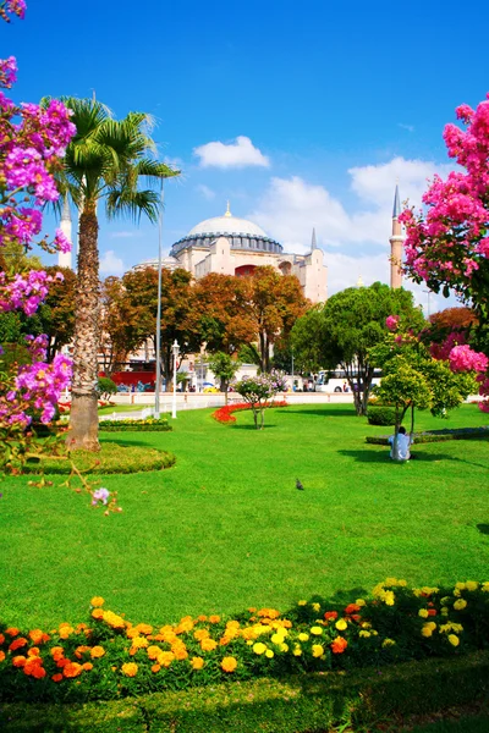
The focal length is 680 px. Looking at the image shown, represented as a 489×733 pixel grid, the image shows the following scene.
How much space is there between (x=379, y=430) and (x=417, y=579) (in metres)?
16.1

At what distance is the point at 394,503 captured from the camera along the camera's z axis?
9727mm

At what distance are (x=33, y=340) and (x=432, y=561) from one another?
5.28m

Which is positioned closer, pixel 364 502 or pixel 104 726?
pixel 104 726

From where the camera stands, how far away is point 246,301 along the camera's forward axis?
45969mm

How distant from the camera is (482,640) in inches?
171

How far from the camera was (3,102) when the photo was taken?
2.56m

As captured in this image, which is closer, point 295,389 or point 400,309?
point 400,309

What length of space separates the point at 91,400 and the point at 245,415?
1676cm

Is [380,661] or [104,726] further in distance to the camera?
[380,661]

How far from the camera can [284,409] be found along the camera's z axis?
3459 cm

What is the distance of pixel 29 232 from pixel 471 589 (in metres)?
4.04

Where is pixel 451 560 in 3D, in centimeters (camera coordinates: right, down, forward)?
(212, 199, 693)

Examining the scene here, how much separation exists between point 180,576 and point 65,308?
36.1 metres

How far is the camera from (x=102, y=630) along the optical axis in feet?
14.0

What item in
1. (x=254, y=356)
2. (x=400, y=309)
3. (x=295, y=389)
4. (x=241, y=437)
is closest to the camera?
(x=241, y=437)

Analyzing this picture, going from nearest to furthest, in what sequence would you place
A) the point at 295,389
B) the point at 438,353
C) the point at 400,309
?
the point at 438,353, the point at 400,309, the point at 295,389

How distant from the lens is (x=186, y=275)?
45.0 metres

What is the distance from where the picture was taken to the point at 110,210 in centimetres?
1399

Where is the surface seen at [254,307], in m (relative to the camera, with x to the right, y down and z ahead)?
(0.71, -4.05, 46.16)

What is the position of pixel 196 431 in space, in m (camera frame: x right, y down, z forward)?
(-1.53, 2.07, 21.36)

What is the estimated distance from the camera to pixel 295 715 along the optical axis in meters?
3.59

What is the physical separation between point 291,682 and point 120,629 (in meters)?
1.20
